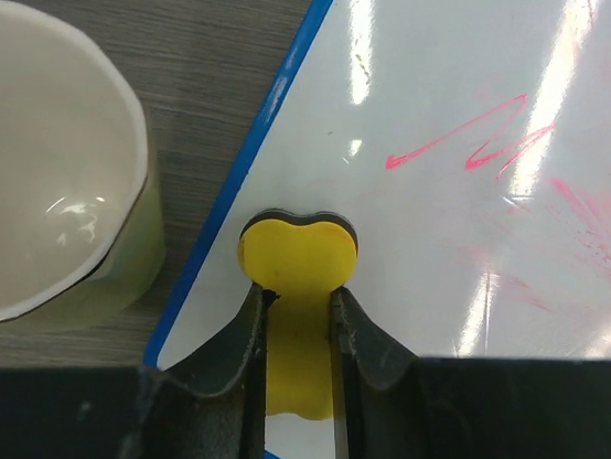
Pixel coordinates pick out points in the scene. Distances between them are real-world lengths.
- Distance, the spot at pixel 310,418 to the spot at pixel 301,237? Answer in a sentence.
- It comes to 2.5 inches.
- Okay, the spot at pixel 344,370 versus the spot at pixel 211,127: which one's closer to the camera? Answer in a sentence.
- The spot at pixel 344,370 is closer to the camera.
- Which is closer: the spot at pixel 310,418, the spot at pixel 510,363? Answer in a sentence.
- The spot at pixel 510,363 is closest.
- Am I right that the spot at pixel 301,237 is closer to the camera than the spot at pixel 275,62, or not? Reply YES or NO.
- YES
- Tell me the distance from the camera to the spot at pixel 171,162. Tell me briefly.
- 8.8 inches from the camera.
